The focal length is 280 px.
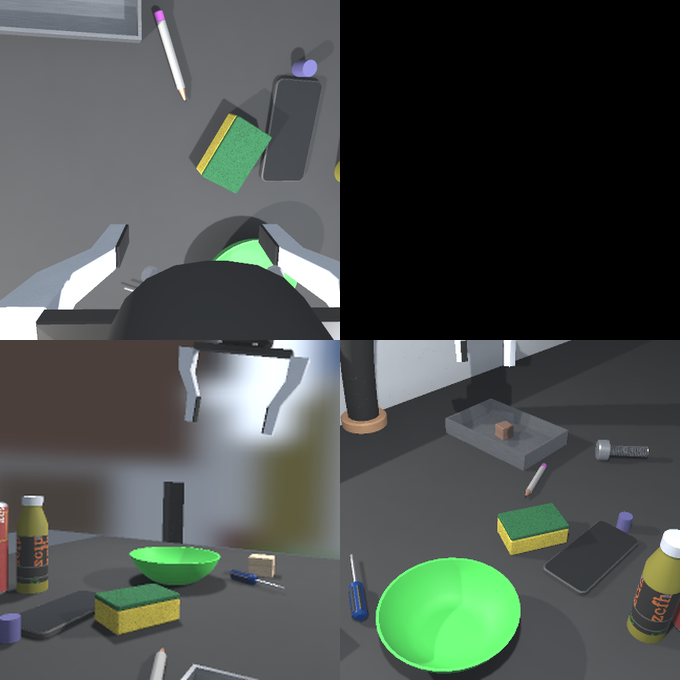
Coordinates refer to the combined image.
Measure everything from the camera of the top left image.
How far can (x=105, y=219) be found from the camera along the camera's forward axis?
1.295 feet

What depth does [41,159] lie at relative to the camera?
13.99 inches

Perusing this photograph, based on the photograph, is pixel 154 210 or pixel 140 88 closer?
pixel 140 88

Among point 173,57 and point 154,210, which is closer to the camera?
point 173,57

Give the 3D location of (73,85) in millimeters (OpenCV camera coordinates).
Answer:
(-112, -98, 335)

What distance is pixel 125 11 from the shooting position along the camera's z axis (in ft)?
1.04

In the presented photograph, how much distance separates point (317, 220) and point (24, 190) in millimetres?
446

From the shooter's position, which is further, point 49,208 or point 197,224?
point 197,224

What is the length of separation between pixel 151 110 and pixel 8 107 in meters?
0.16

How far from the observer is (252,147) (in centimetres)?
36.1

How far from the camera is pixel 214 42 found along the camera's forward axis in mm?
345

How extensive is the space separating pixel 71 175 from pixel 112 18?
0.19m

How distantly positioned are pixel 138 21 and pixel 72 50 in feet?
0.28

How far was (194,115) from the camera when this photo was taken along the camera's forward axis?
0.37 metres

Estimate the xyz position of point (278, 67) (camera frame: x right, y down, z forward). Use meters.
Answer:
(0.145, -0.138, 0.368)

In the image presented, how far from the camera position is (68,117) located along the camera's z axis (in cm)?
34.5

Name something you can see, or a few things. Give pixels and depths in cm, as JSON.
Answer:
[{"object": "cap", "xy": [304, 68], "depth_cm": 34.9}, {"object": "phone", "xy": [290, 129], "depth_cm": 39.0}, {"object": "pen", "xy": [170, 53], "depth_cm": 33.1}, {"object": "sponge", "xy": [233, 153], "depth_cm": 35.9}]

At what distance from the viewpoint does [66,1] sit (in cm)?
30.5
